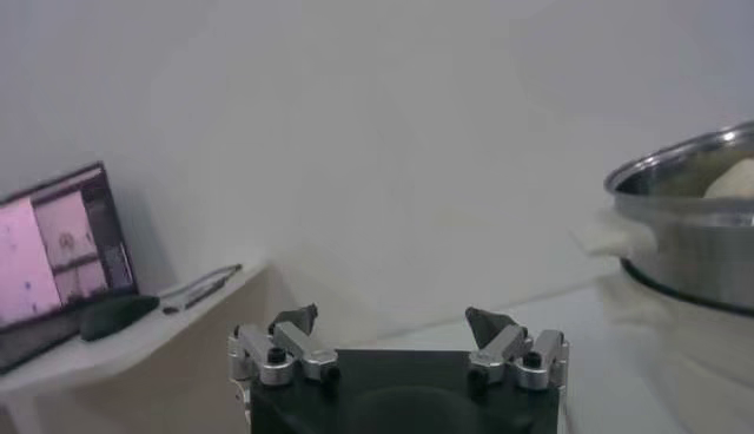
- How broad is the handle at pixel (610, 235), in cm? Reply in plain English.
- Edge to edge, the handle at pixel (610, 235) spans 6.3 cm.
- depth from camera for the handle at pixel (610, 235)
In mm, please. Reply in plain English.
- The camera is separated from the handle at pixel (610, 235) by 294 mm.
